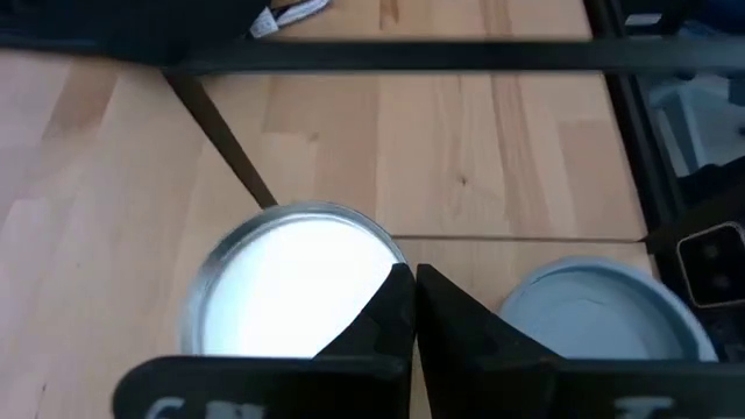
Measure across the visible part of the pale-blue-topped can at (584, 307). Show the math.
Physical span: about 5.6 cm
Opposite edges: (502, 305), (689, 310)
Span in the image = sqrt((689 - 502)^2 + (310 - 305)^2) = 187 px
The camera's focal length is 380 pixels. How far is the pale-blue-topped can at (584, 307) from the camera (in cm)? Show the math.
Distance = focal length * physical span / span in the image = 380 * 5.6 / 187 = 11.4 cm
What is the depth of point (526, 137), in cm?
29.2
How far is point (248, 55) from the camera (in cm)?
9.6
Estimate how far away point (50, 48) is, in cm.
34.1
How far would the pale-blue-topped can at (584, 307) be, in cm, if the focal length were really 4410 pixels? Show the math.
Distance = focal length * physical span / span in the image = 4410 * 5.6 / 187 = 132.1 cm
